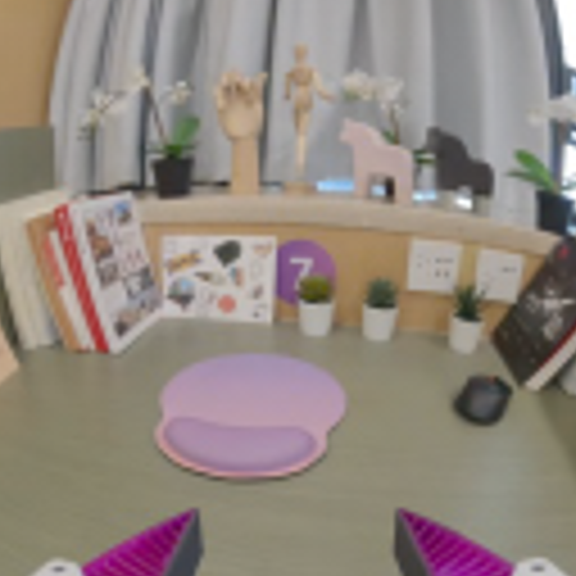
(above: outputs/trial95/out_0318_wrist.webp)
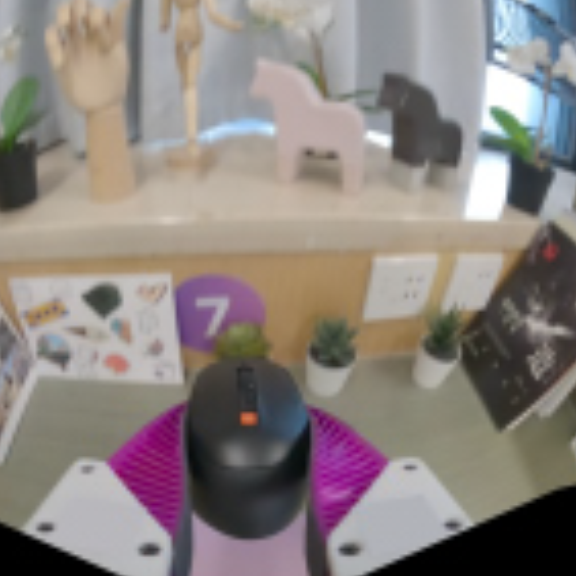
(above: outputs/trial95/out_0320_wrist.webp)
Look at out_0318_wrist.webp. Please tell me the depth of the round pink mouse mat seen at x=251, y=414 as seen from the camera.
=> 439 millimeters
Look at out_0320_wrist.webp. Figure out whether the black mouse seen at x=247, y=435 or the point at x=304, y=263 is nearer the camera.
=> The black mouse seen at x=247, y=435
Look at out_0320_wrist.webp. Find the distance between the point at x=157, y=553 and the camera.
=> 61 millimeters
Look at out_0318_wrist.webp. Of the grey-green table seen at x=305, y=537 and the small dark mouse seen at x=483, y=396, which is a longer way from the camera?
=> The small dark mouse
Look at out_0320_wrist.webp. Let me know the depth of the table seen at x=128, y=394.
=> 406 millimeters
